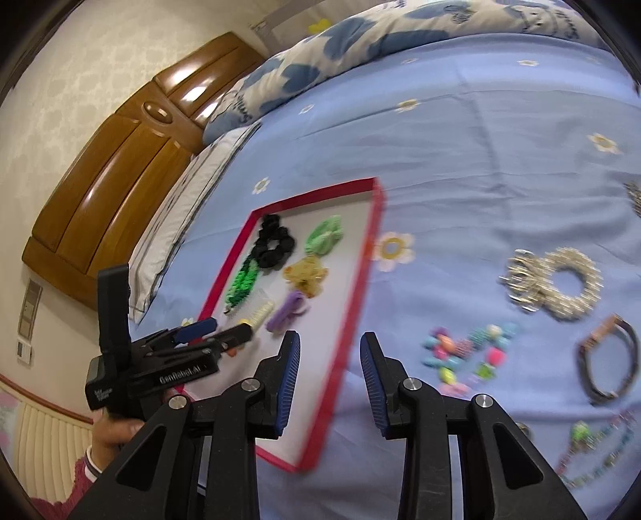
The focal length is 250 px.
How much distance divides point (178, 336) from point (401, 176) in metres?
0.318

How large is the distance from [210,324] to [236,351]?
0.049 m

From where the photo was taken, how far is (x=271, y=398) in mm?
76

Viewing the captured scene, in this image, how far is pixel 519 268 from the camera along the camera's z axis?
0.146 metres

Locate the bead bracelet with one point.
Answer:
(468, 352)

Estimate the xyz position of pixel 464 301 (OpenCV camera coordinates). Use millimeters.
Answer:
(104, 20, 163)

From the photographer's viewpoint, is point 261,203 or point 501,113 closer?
point 501,113

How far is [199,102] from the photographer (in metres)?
0.912

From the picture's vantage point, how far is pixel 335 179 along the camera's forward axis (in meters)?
0.336

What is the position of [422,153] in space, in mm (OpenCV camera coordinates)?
(121, -152, 265)

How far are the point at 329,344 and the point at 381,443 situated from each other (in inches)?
3.72

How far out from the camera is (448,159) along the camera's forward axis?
0.238 metres

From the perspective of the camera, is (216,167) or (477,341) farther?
(216,167)

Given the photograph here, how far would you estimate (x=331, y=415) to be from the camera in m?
0.165

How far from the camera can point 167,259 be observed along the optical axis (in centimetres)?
55.4

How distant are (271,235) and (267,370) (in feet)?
0.797

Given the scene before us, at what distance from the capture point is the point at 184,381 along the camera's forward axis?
15.2 centimetres

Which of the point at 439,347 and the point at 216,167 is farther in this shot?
the point at 216,167
